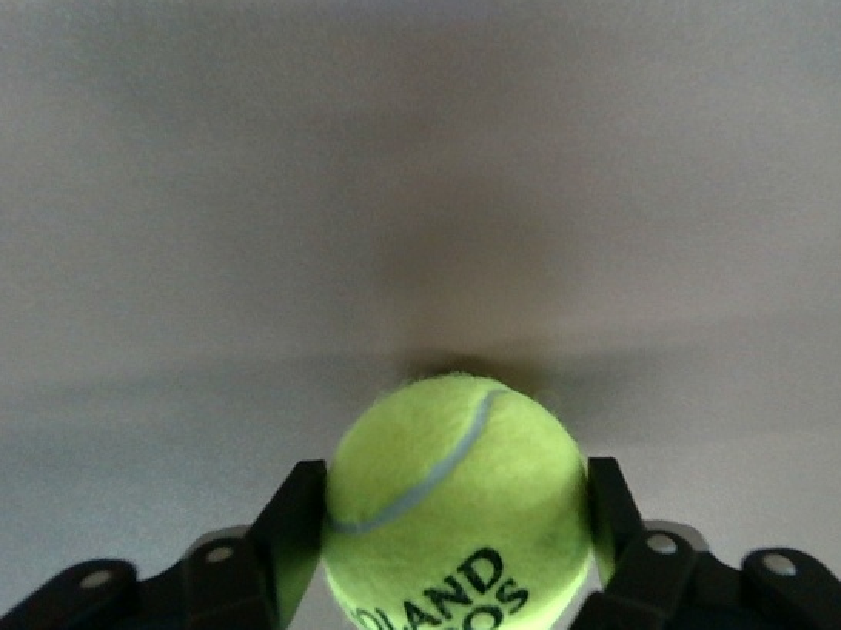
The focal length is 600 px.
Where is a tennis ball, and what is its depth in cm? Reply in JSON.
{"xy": [456, 527], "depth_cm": 12.2}
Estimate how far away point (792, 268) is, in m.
0.153
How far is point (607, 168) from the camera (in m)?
0.141
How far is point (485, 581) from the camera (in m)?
0.121
